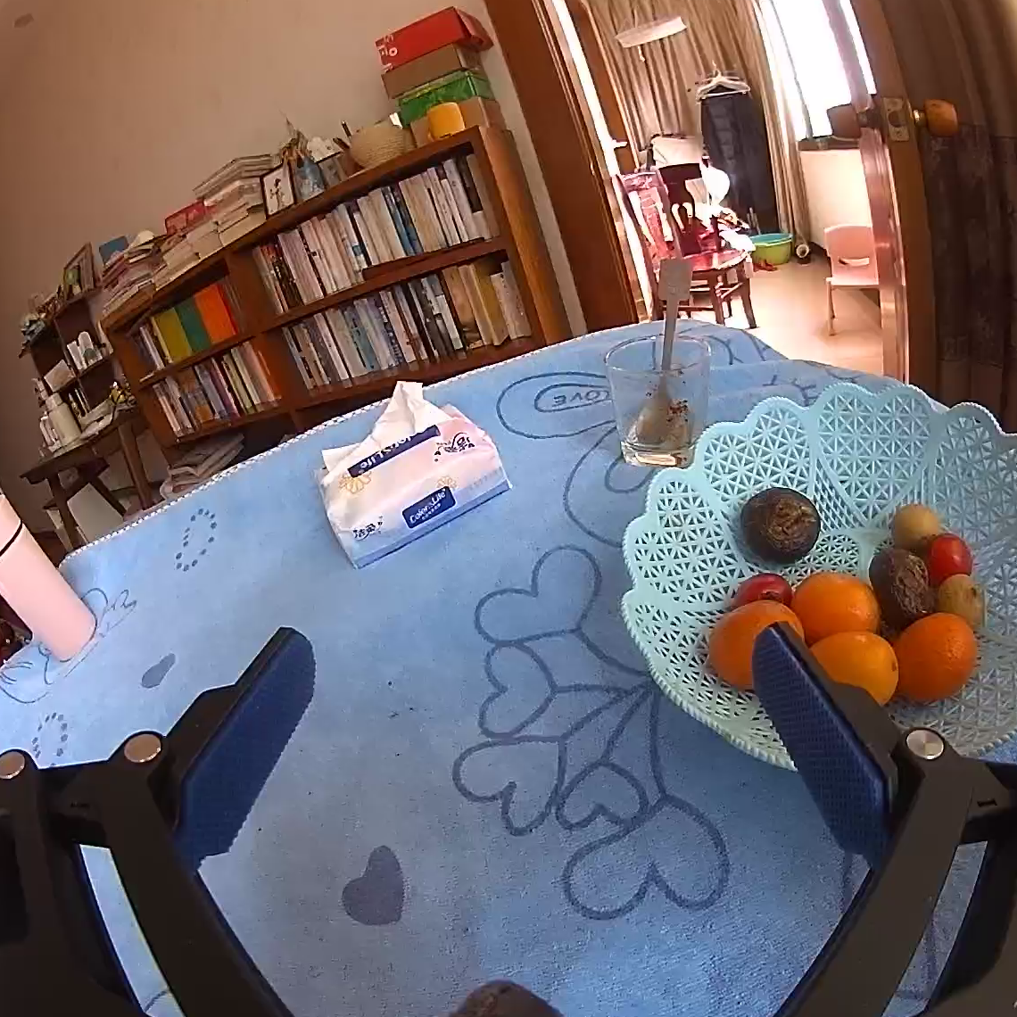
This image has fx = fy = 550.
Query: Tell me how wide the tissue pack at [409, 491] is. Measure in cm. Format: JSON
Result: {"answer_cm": 12.3}
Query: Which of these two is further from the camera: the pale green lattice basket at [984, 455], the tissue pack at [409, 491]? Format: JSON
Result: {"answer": "tissue pack"}
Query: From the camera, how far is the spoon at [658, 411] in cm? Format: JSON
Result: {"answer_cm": 34.5}
